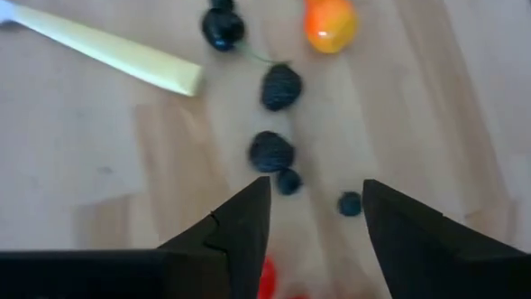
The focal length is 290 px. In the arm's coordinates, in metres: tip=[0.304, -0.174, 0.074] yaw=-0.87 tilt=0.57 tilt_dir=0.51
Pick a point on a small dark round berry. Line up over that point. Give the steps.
Small dark round berry: at (349, 204)
Where the gripper would land: (297, 193)
Gap right in the picture ≈ 0.031 m
Gap up in the picture ≈ -0.007 m
Picture right, in the arm's axes = (cos(yaw), sin(yaw)) = (cos(-0.87), sin(-0.87)) = (0.645, -0.764)
Picture up, in the arm's axes = (-sin(yaw), cos(yaw)) = (0.764, 0.645)
Move = gap right × picture right + gap up × picture up = 0.031 × (0.645, -0.764) + (-0.007) × (0.764, 0.645) = (0.015, -0.028) m
Target = tip + move = (0.304, -0.174) + (0.015, -0.028) = (0.319, -0.202) m
Length of the move = √(0.015² + (-0.028)²) = 0.032 m
Lined up before the move (within 0.02 m)? 0.032 ≥ 0.02, so no
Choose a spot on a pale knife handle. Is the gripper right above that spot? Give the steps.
Pale knife handle: at (147, 63)
Where the gripper would land: (297, 193)
Gap right in the picture ≈ -0.085 m
Gap up in the picture ≈ 0.070 m
Picture right, in the arm's axes = (cos(yaw), sin(yaw)) = (cos(-0.87), sin(-0.87)) = (0.645, -0.764)
Picture up, in the arm's axes = (-sin(yaw), cos(yaw)) = (0.764, 0.645)
Move = gap right × picture right + gap up × picture up = -0.085 × (0.645, -0.764) + 0.070 × (0.764, 0.645) = (-0.001, 0.110) m
Target = tip + move = (0.304, -0.174) + (-0.001, 0.110) = (0.303, -0.064) m
Length of the move = √((-0.001)² + 0.110²) = 0.110 m
Lined up (within 0.02 m)? 0.110 ≥ 0.02, so no
